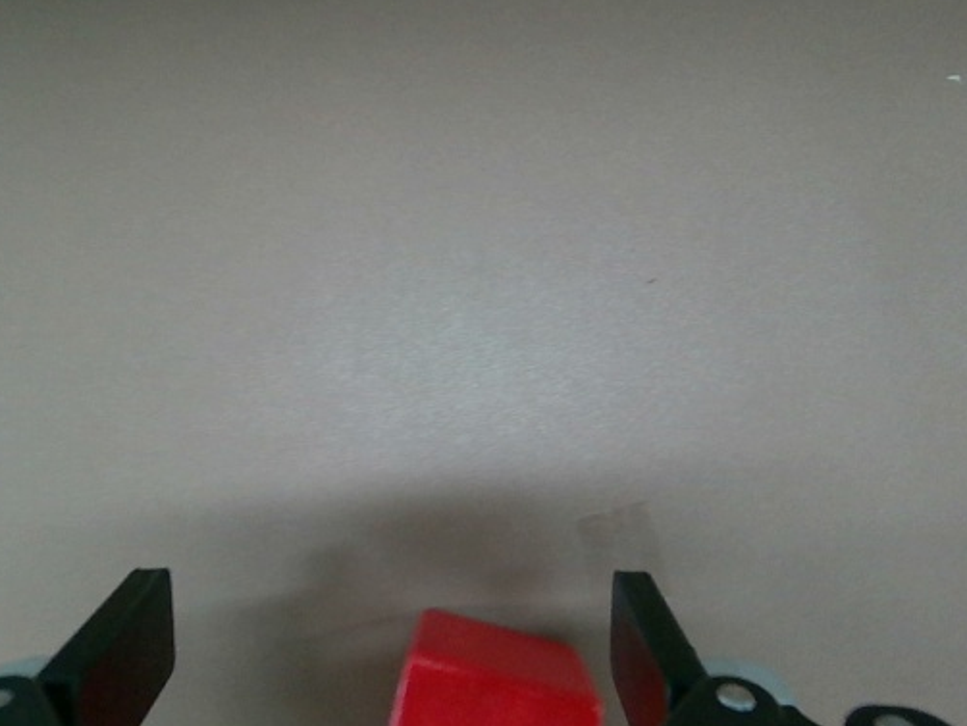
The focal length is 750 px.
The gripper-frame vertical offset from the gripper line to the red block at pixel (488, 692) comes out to 3 centimeters down.
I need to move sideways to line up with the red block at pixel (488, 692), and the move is 2 centimeters to the right.
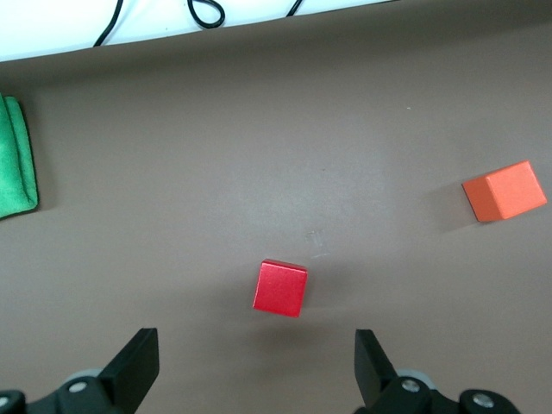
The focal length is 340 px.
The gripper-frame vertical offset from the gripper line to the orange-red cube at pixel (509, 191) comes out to 7 centimeters up.
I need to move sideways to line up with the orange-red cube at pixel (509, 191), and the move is 25 centimeters to the right.
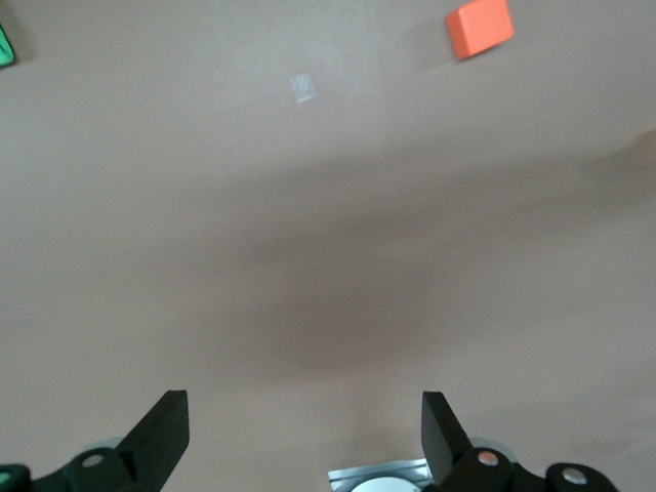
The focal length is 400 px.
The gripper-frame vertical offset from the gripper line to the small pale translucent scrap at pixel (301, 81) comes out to 24 centimeters up.
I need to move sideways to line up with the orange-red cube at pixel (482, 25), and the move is 17 centimeters to the right.
